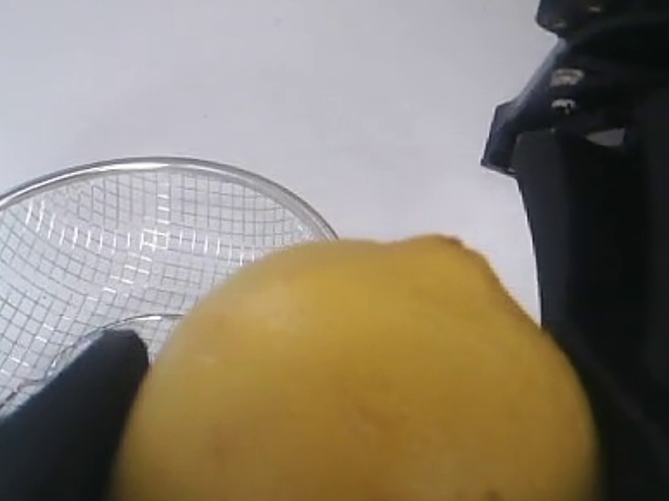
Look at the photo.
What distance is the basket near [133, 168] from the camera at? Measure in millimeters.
That's 359 millimeters.
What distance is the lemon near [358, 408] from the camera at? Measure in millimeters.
That's 85 millimeters.
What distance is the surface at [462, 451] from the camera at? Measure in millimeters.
That's 84 millimeters.
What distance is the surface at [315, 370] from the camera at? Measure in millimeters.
That's 87 millimeters.
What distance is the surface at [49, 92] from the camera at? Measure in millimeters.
That's 537 millimeters.
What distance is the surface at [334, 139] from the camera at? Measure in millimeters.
That's 496 millimeters.
